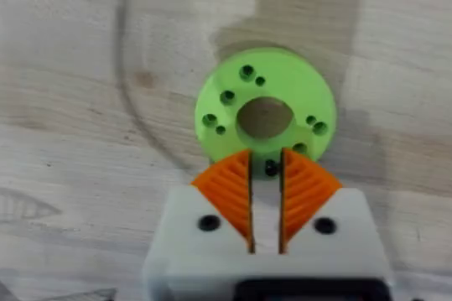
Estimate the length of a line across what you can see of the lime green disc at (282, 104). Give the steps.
Physical span ≈ 8.8 cm
Endpoints: (196, 132), (330, 89)
Apparent span = √((330 - 196)² + (132 - 89)²) = 141 px
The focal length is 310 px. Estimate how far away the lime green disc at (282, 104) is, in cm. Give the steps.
Distance from the camera = focal length × physical span / apparent span = 310 × 8.8 / 141 = 19.3 cm
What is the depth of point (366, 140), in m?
0.220
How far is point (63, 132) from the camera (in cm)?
21.7
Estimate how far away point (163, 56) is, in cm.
19.1
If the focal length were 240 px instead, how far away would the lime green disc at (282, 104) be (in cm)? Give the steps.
Distance from the camera = focal length × physical span / apparent span = 240 × 8.8 / 141 = 15.0 cm
